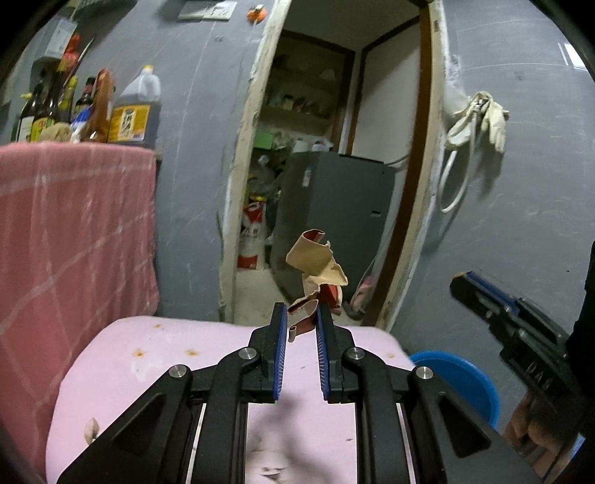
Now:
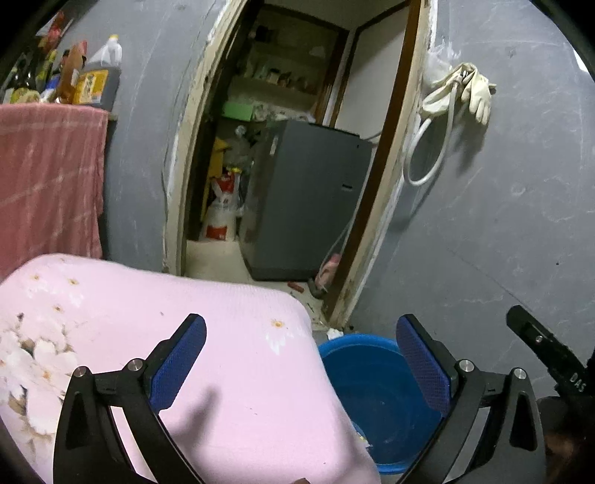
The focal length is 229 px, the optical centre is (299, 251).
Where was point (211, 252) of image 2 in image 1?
[246, 282]
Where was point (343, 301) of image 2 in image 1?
[383, 321]
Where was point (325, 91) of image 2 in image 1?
[339, 115]
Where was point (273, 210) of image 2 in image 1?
hidden
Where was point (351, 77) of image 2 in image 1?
[363, 101]
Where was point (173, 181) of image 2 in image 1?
[228, 223]
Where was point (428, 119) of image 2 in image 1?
[454, 151]
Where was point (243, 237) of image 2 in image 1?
[274, 265]
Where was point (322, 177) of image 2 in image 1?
[354, 205]
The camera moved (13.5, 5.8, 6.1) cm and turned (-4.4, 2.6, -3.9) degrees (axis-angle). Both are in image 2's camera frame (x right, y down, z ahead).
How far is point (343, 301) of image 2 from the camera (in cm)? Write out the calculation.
Match in image 1: (383, 321)
Lens distortion: too large to triangulate
Depth ~ 99.0 cm
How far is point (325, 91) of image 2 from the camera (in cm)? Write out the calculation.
Match in image 1: (339, 115)
Lens distortion: too large to triangulate
Depth ~ 158.3 cm
